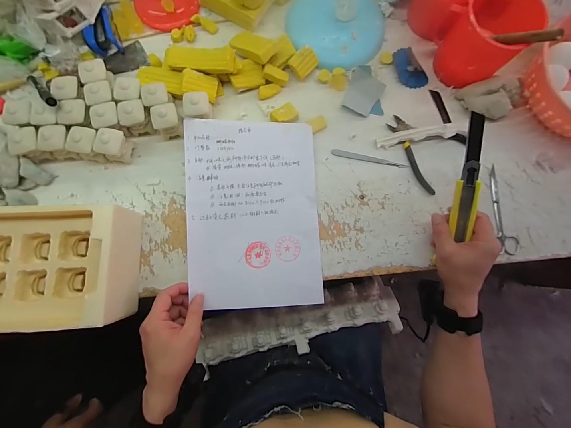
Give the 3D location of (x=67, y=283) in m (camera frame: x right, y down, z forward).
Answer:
(-0.307, 0.098, 0.369)

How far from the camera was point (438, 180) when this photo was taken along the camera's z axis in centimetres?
45.5

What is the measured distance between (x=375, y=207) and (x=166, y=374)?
0.39 metres

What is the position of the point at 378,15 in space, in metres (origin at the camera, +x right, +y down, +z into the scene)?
(0.177, -0.379, 0.500)

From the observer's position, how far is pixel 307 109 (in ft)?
1.57

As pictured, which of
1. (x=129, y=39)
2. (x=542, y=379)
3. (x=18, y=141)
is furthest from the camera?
(x=542, y=379)

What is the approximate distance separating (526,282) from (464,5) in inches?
48.17

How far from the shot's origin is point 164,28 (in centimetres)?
50.5

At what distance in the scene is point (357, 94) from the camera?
0.47 meters

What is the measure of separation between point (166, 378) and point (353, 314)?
35.9 centimetres

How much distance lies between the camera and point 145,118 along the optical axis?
1.399 feet

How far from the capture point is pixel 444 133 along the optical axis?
0.46 metres

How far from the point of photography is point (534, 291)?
44.63 inches

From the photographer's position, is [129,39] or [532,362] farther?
[532,362]

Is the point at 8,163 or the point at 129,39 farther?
the point at 129,39

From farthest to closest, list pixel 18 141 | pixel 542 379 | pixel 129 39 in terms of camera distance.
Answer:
pixel 542 379, pixel 129 39, pixel 18 141

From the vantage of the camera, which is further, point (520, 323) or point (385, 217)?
point (520, 323)

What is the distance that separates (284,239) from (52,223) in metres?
0.33

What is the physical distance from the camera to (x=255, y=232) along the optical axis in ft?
1.41

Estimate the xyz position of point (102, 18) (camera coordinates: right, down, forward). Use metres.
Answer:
(-0.322, -0.344, 0.461)

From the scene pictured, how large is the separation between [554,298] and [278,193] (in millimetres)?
1415

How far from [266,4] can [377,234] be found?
1.514 feet

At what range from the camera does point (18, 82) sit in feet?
1.51
